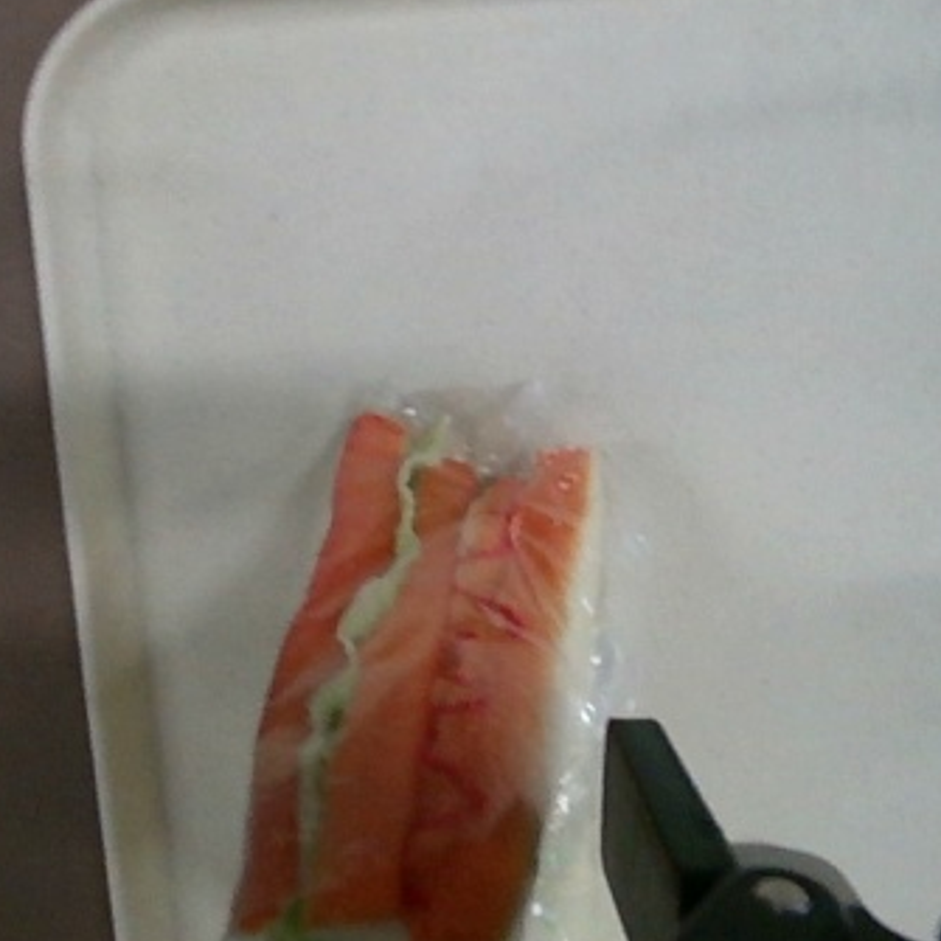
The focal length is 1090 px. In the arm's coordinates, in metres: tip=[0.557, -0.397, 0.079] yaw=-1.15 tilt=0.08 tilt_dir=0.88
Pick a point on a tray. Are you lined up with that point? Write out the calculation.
Tray: at (866, 203)
Going straight down, the gripper lands at: (293, 728)
Gap right in the image ≈ 0.113 m
Gap up in the image ≈ 0.082 m
Image right, in the arm's axes = (cos(yaw), sin(yaw)) = (cos(-1.15), sin(-1.15)) = (0.408, -0.913)
Image up, in the arm's axes = (-sin(yaw), cos(yaw)) = (0.913, 0.408)
Move = gap right * image right + gap up * image up = 0.113 * (0.408, -0.913) + 0.082 * (0.913, 0.408) = (0.121, -0.070) m
Target = tip + move = (0.557, -0.397) + (0.121, -0.070) = (0.678, -0.467) m
Length of the move = sqrt(0.121^2 + (-0.070)^2) = 0.140 m
Lined up (within 0.02 m)? 0.140 >= 0.02, so no
